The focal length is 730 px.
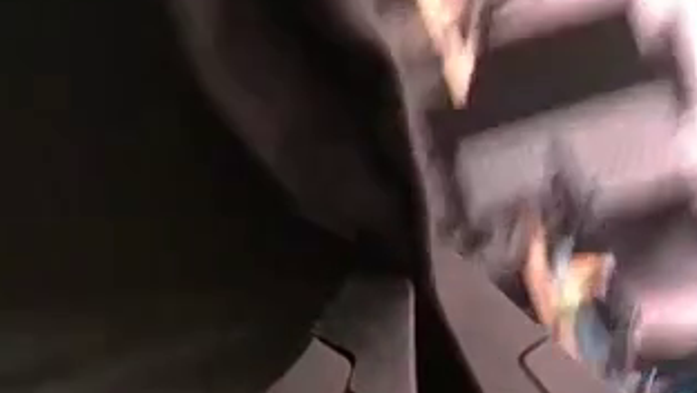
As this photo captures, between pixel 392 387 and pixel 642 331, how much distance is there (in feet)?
14.43

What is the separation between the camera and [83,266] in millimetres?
136

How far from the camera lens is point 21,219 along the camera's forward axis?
136 mm

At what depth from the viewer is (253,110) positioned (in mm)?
115

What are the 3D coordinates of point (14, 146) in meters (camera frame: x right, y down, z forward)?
(-0.063, -0.009, 0.134)

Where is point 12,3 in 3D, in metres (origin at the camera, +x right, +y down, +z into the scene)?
(-0.061, -0.035, 0.128)

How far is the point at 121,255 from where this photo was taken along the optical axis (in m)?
0.14

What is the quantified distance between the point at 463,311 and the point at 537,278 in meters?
4.17

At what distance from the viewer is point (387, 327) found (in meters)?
0.08

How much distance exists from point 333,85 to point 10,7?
0.208ft

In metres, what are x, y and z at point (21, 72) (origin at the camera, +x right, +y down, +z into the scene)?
(-0.060, -0.023, 0.131)

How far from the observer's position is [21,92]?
0.432ft

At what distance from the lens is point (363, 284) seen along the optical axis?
9.1cm

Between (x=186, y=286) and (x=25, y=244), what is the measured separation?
0.03 m

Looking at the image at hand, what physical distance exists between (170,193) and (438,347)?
2.62 inches

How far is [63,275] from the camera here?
137mm

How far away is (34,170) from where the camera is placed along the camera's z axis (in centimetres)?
13.4

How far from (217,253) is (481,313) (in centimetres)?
6.2
